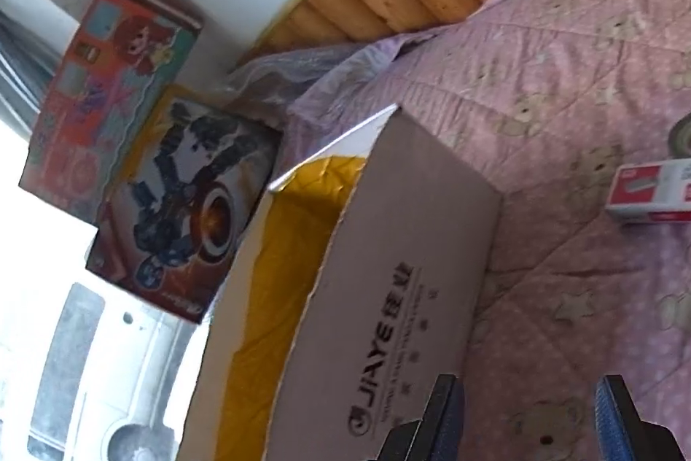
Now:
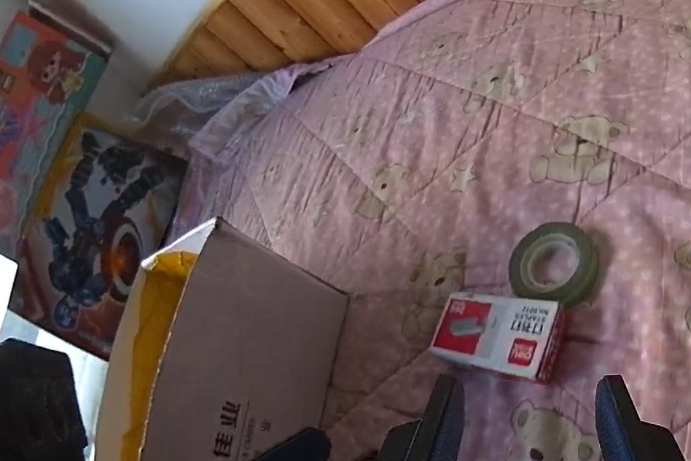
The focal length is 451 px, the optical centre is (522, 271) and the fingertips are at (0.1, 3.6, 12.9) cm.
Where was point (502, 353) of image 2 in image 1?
[678, 196]
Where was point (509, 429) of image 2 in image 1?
[684, 263]
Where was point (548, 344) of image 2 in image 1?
out of view
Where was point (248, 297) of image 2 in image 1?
[424, 174]
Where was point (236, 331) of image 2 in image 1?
[414, 201]
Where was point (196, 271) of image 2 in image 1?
[379, 145]
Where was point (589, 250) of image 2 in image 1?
out of view
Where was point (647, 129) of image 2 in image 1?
out of view
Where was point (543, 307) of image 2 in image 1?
out of view
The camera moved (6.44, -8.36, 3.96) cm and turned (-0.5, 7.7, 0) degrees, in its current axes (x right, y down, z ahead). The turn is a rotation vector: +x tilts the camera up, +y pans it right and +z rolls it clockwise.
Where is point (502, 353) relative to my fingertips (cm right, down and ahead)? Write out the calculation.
In image 1: (678, 196)
Lens distortion: small
With the camera's turn undone = (678, 196) rotated by (0.5, -7.7, 0) degrees = (613, 195)
Shift in y = 195 - 353 = -158 px
Pixels from centre = 195 - 271 = -76 px
Depth = (focal length * move down - pixels from centre * move ahead) / shift = (451 * (-8.36) - (-76) * 3.96) / (-158) = (-3770.36 - (-300.96)) / (-158) = -3469.4 / (-158) = 22.0 cm
Right of the camera = (x - centre x) * depth / focal length = (502 - 522) * 22.0 / 451 = -1.0 cm
Down from the camera = (y - centre y) * depth / focal length = (353 - 271) * 22.0 / 451 = 4.0 cm
From the fingertips = (right, down, depth) - fingertips = (-1.0, 4.0, 22.0) - (0.1, 3.6, 12.9) = (-1.1, 0.4, 9.1) cm
Is that point where the fingertips would close? no
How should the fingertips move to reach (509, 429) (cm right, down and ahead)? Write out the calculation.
In image 1: (684, 263)
Lens distortion: small
With the camera's turn undone = (684, 263) rotated by (0.5, -7.7, 0) degrees = (618, 259)
Shift in y = 259 - 429 = -170 px
Pixels from centre = 259 - 271 = -12 px
Depth = (focal length * move down - pixels from centre * move ahead) / shift = (451 * (-8.36) - (-12) * 3.96) / (-170) = (-3770.36 - (-47.52)) / (-170) = -3722.84 / (-170) = 21.9 cm
Right of the camera ≈ -0.7 cm
Down from the camera ≈ 8.0 cm
From the fingertips = (right, down, depth) - fingertips = (-0.7, 8.0, 21.9) - (0.1, 3.6, 12.9) = (-0.8, 4.4, 9.0) cm
Is that point where the fingertips would close? no
